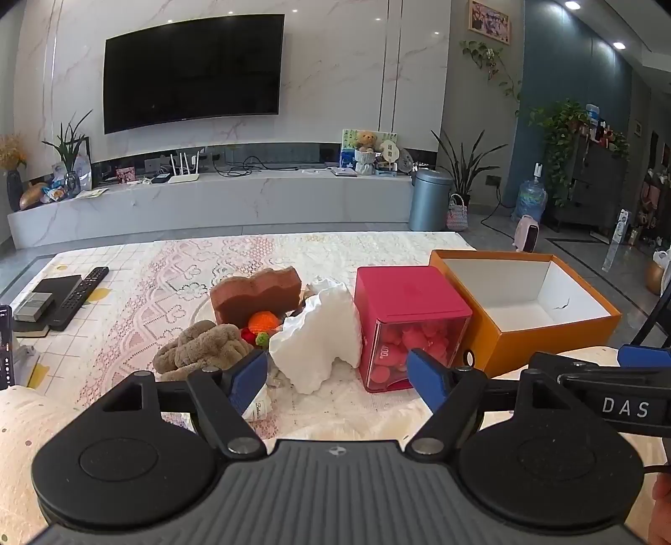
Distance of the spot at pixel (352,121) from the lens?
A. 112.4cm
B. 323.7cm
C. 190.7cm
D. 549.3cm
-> C. 190.7cm
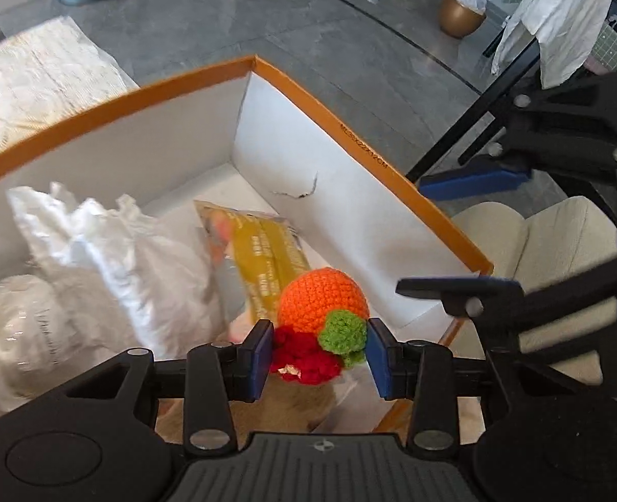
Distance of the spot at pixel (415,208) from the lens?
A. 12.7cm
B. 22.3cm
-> B. 22.3cm
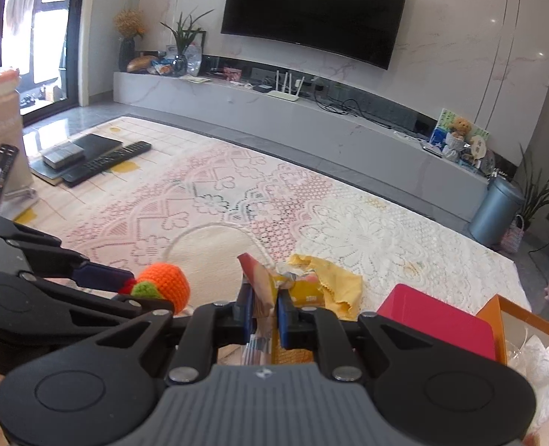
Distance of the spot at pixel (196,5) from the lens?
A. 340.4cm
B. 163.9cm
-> B. 163.9cm
